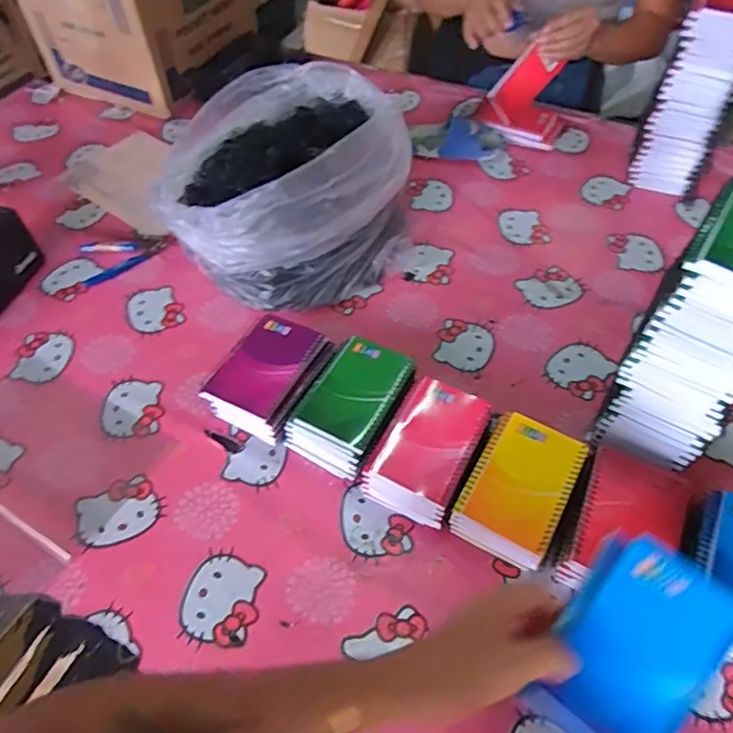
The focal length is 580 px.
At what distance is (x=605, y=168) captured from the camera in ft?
3.23

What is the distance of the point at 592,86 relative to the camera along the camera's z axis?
115.7cm

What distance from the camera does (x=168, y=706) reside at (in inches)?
13.46

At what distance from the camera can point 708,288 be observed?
0.43 meters

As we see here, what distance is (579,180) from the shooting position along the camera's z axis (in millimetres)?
960

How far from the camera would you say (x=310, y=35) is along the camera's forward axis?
2534 millimetres

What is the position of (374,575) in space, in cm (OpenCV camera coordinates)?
(0.7, 20.5, 56.7)

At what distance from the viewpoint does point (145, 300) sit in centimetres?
80.7

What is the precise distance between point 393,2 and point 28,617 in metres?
2.45

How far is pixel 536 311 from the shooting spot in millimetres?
787

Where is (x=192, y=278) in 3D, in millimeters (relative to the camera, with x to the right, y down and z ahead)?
(-243, -124, 814)

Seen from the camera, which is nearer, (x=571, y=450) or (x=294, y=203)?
(x=571, y=450)

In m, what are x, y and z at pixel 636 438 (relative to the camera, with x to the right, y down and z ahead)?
(0.282, 0.075, 0.605)

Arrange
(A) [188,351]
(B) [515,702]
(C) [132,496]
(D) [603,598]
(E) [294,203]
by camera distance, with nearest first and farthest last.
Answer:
1. (D) [603,598]
2. (B) [515,702]
3. (C) [132,496]
4. (E) [294,203]
5. (A) [188,351]

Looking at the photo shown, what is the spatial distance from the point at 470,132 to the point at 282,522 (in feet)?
2.36

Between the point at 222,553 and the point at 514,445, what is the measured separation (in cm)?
31.4

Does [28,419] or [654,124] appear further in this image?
[654,124]

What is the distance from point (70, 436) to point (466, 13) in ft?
2.97

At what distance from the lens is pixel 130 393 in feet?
2.33

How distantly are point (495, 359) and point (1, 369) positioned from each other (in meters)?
0.63

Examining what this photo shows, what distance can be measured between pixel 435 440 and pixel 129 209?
25.34 inches

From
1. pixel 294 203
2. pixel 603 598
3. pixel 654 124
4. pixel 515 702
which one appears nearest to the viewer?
pixel 603 598

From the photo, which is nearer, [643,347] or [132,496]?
[643,347]
